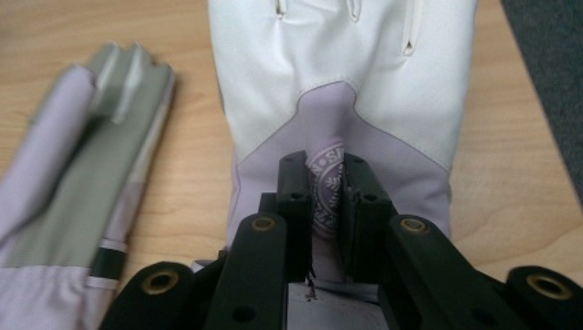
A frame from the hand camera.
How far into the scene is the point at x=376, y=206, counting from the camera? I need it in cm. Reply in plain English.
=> The point at x=376, y=206 appears at a camera distance of 7.2 cm.
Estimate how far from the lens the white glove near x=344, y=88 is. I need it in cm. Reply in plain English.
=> In this image, the depth of the white glove near x=344, y=88 is roughly 8.7 cm.
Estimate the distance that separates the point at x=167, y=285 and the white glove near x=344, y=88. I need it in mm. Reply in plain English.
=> The point at x=167, y=285 and the white glove near x=344, y=88 are 67 mm apart.
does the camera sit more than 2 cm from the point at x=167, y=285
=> Yep.
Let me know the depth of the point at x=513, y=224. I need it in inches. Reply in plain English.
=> The camera is separated from the point at x=513, y=224 by 6.0 in.
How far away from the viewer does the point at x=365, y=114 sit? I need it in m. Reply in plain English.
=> Relative to the camera, the point at x=365, y=114 sits at a depth of 0.102 m.
